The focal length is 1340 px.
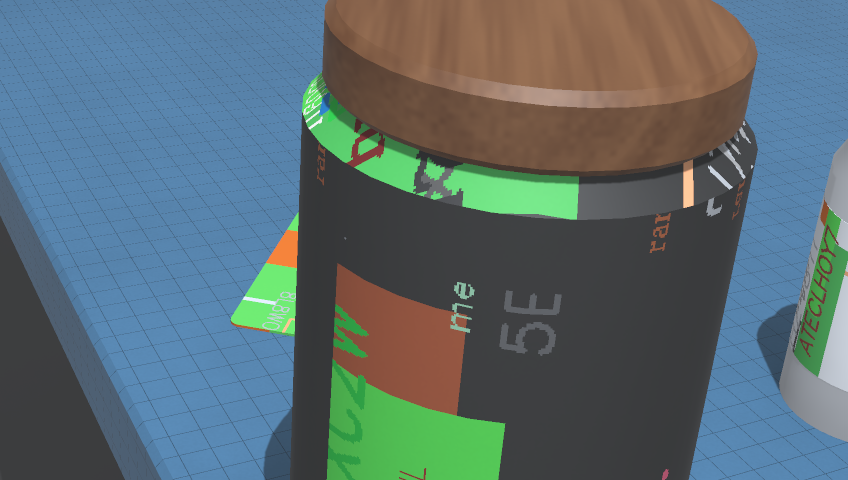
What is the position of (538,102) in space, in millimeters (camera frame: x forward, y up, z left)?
(210, 21, -18)

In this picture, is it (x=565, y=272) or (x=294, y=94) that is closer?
(x=565, y=272)

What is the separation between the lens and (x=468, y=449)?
9.38 inches

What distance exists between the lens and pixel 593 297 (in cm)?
22.4

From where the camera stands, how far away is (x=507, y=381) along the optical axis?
231mm

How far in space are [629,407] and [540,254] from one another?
0.04m

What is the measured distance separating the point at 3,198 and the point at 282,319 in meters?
0.15

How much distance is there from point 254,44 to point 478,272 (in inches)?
15.39

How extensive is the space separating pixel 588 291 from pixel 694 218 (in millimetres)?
22

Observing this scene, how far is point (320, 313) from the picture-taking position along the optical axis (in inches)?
9.78

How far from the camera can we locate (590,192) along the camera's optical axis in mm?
218

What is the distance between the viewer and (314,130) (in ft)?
0.78

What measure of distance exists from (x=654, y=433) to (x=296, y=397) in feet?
0.24

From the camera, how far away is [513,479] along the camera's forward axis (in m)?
0.24

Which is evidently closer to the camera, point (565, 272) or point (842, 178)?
point (565, 272)

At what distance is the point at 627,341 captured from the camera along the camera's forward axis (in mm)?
231

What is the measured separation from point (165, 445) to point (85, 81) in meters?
0.24

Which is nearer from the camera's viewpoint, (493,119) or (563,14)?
(493,119)

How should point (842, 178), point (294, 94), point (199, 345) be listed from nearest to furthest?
point (842, 178) → point (199, 345) → point (294, 94)

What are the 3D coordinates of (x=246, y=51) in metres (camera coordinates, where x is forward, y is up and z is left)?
(0.584, 0.082, 0.077)

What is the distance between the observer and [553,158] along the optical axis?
0.703ft

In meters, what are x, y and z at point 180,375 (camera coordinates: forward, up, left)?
(0.365, -0.037, 0.066)

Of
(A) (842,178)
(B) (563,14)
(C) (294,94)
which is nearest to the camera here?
(B) (563,14)
